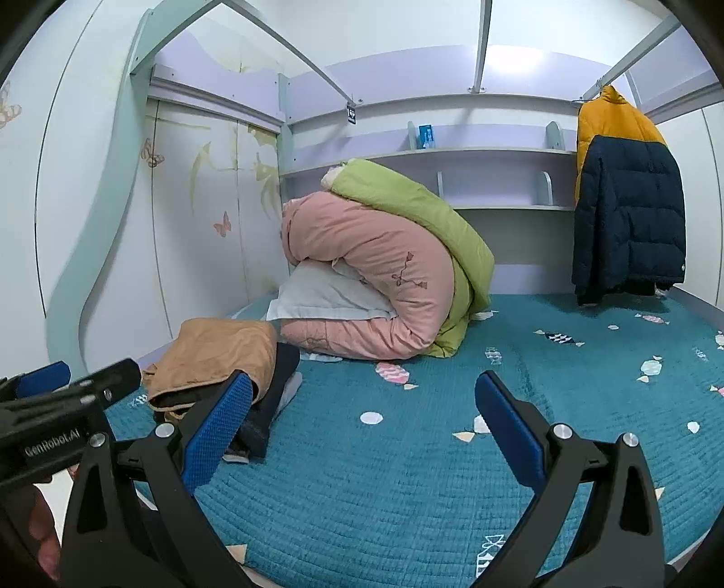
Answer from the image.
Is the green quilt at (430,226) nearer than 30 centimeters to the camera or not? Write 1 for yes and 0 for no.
0
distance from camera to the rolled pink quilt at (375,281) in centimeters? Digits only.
70.9
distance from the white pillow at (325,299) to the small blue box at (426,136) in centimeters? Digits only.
80.6
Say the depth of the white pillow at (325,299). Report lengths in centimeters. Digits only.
74.0
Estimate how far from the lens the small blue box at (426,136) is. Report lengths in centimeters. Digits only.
100.5
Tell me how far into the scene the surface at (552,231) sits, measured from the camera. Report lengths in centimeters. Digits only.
102.3
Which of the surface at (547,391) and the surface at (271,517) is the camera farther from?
surface at (547,391)
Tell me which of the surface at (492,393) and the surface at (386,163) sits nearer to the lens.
surface at (492,393)
